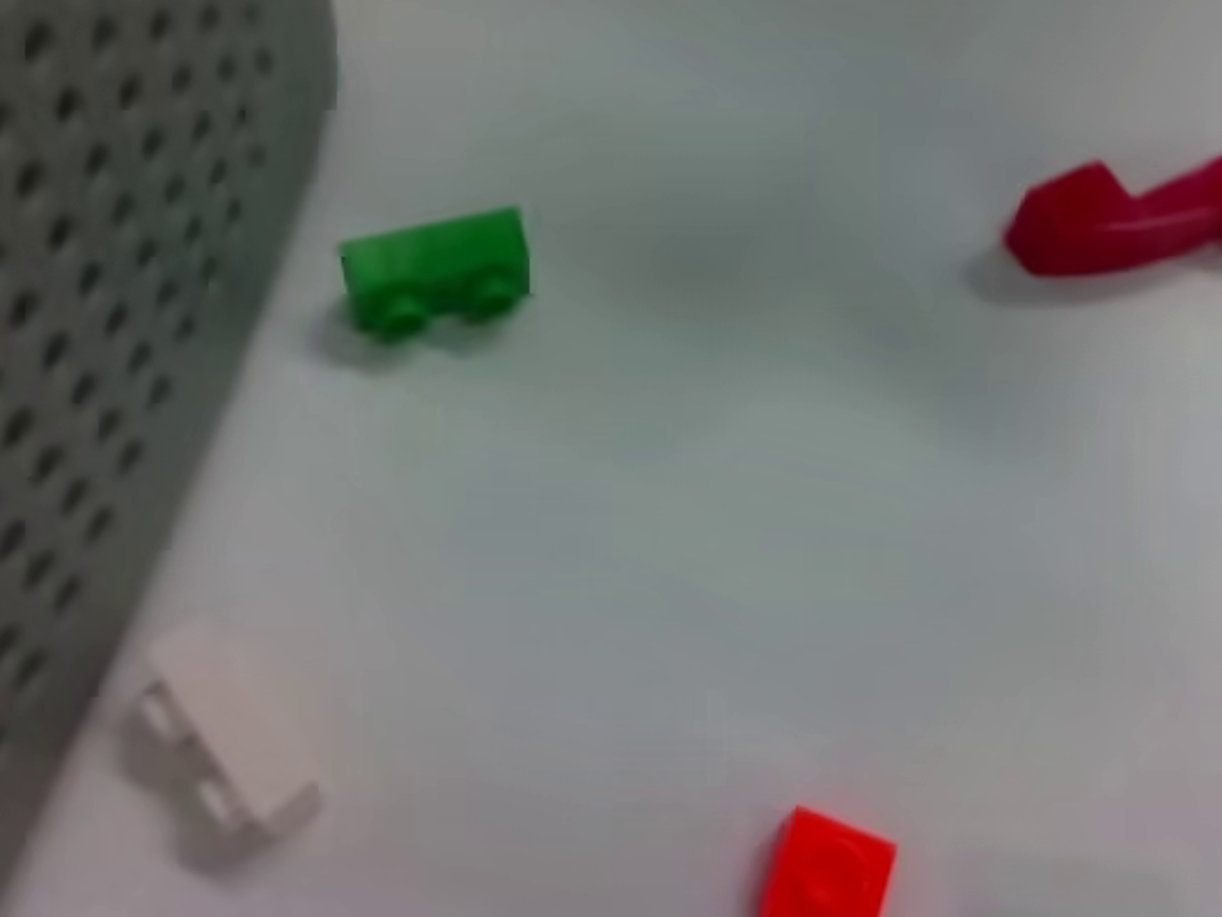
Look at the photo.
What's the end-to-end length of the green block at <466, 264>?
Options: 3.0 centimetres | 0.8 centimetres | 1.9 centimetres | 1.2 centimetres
3.0 centimetres
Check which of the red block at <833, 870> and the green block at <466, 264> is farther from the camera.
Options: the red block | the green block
the green block
